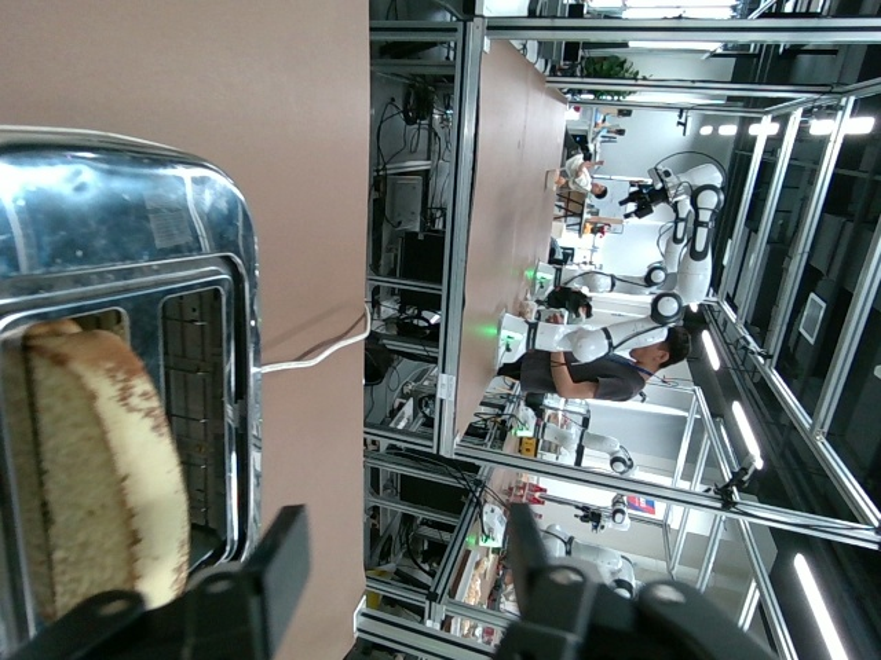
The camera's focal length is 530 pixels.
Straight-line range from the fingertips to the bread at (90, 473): 9.7 centimeters.
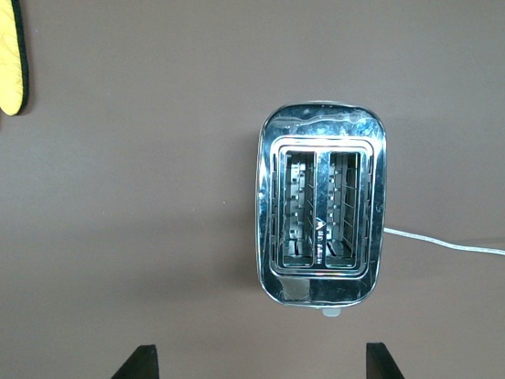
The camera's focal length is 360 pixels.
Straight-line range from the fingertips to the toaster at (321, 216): 27.2 centimeters.
